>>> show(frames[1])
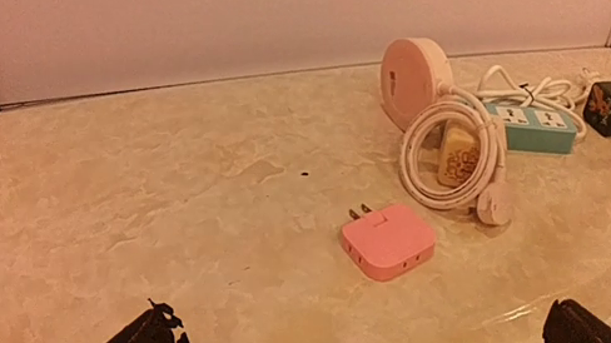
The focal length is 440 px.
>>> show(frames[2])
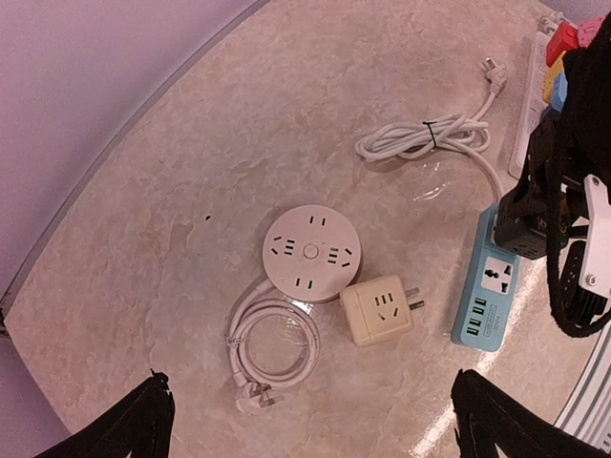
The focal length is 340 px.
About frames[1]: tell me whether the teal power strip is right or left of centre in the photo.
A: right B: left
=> A: right
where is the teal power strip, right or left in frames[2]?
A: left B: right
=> B: right
